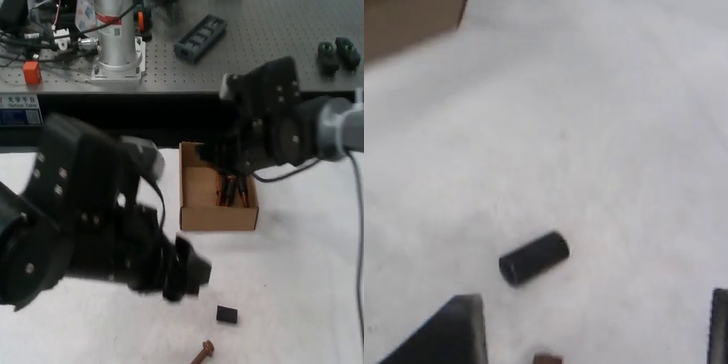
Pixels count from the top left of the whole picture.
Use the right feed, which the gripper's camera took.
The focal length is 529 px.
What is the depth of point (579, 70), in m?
0.38
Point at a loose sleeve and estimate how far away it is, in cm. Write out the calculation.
Position in the image: (533, 258)
Opposite edges: (503, 275), (566, 240)
Size in pixels = √((566 − 503)² + (275 − 240)²) = 72 px
Real size ≈ 4.3 cm
Depth = focal length × real size ÷ size in pixels = 529 × 4.3 ÷ 72 = 31.6 cm
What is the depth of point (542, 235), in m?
0.31
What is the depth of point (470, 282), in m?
0.28
